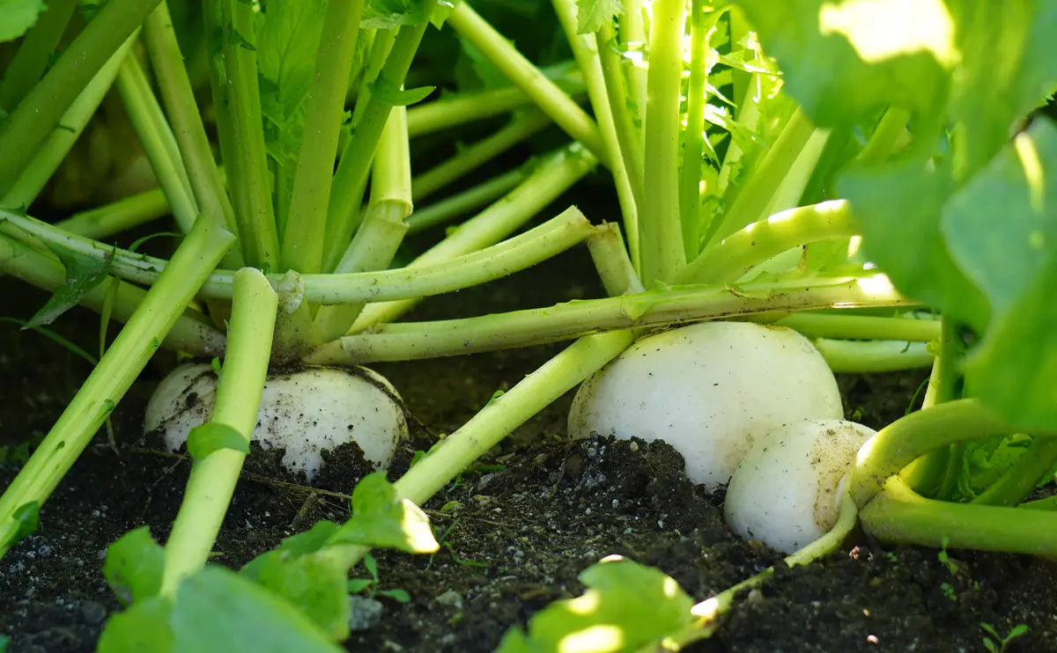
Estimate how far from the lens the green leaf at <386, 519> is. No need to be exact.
0.34 m.

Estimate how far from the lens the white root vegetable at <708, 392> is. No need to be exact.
0.45 m.

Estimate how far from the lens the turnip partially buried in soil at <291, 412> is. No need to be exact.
0.45 m.

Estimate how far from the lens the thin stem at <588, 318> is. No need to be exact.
0.45 m.

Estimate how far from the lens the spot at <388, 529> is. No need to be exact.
0.34 m.

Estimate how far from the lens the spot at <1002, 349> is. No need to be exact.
0.30 m.

